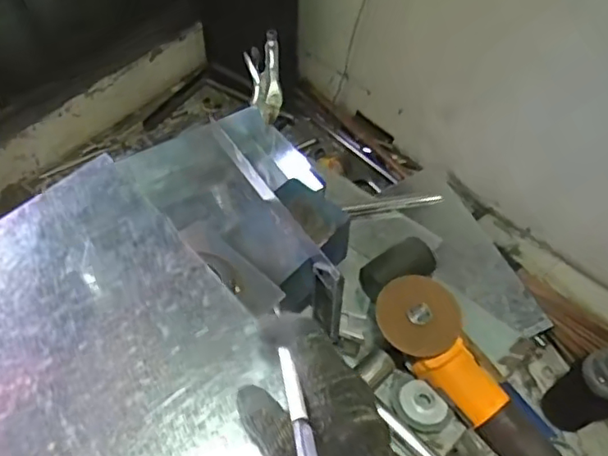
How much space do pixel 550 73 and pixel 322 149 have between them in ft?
2.437

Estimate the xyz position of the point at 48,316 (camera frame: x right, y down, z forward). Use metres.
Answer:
(-0.246, 0.086, 0.558)

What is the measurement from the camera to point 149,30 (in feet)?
5.440

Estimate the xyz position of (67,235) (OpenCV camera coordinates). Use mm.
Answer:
(-245, 8, 605)

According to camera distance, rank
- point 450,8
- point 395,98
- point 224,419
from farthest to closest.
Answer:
1. point 395,98
2. point 450,8
3. point 224,419

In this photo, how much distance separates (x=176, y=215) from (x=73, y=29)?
864 mm

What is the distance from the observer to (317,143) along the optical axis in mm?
1749

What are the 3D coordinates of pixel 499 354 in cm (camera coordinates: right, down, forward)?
(26.6, 17.4, 85.8)

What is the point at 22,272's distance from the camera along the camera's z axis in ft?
1.902

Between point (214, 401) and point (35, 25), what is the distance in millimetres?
1268

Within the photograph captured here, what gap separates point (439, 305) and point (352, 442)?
38.2 centimetres

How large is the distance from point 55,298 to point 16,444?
0.137 meters

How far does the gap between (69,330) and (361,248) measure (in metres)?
0.494

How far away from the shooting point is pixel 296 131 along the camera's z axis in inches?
69.49

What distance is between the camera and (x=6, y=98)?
148.6 cm

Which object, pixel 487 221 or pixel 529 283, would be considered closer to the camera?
pixel 529 283

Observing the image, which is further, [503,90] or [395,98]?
[395,98]

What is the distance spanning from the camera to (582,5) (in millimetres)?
1095

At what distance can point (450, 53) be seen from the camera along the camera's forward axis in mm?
1402

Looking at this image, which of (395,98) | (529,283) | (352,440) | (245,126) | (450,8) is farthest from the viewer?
(395,98)

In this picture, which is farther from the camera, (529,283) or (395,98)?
(395,98)

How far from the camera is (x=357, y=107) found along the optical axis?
5.563 feet

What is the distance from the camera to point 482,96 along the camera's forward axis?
142.5cm
